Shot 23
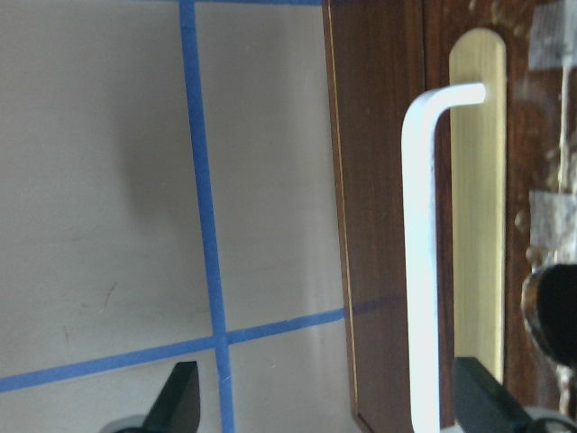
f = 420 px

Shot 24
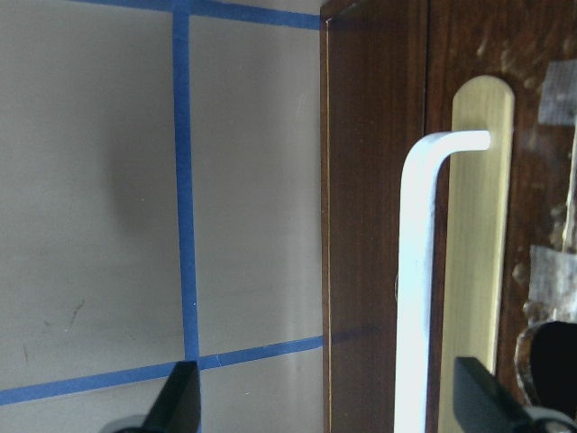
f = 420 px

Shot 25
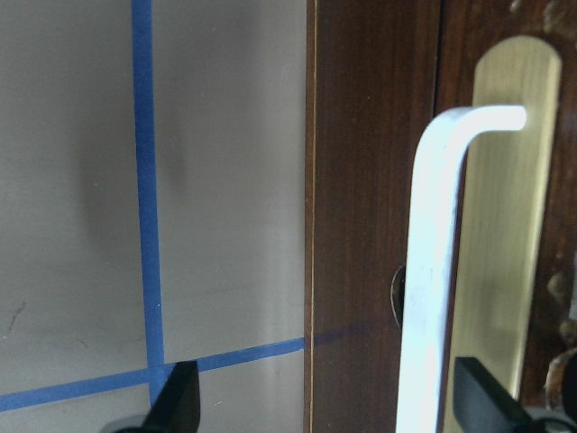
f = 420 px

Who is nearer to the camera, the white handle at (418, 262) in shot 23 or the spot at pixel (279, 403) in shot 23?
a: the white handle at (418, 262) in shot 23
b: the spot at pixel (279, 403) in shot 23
a

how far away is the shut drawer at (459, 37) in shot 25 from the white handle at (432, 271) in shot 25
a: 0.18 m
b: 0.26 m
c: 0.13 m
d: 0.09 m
d

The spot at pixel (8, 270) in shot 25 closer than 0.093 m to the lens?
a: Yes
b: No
b

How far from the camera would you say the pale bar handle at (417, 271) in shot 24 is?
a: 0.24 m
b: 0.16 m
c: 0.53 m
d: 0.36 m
b

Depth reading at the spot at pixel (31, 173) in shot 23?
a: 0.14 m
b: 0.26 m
b

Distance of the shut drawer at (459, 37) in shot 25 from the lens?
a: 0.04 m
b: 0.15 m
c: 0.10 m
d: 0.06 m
b

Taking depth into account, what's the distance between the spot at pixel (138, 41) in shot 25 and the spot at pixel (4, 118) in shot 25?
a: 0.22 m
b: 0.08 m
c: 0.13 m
b

